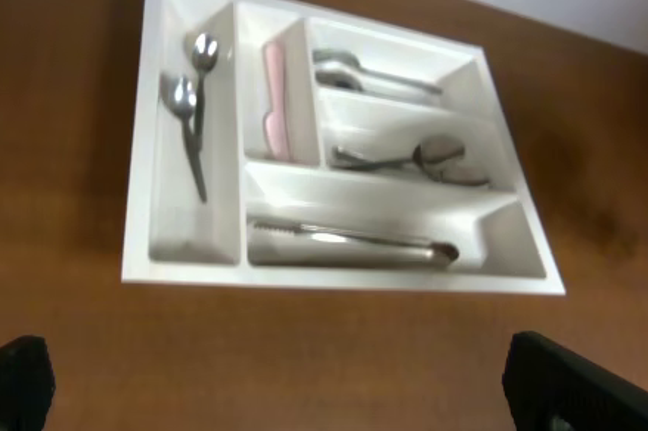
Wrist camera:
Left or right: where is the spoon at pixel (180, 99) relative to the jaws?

I'm going with left.

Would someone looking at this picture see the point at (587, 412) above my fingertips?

No.

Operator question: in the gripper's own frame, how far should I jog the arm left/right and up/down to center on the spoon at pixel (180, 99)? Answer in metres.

Move the gripper 0.098 metres left and 0.054 metres down.

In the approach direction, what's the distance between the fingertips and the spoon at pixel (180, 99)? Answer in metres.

That'd be 0.384 metres.

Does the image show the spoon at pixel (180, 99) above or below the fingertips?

The spoon at pixel (180, 99) appears above the fingertips in the image.

